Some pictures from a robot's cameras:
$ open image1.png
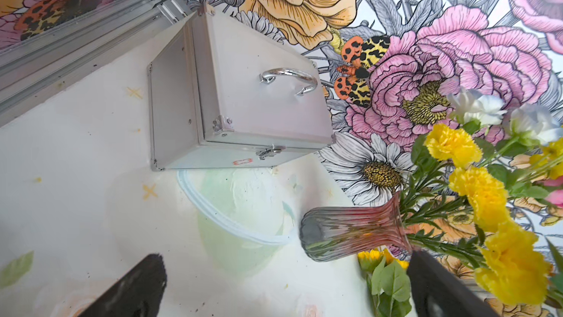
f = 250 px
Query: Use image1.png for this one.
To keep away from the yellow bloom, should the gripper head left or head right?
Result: Left.
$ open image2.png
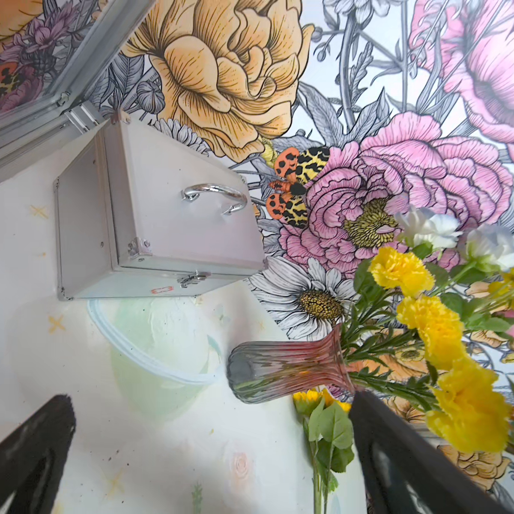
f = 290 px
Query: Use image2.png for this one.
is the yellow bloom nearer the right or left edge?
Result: Right.
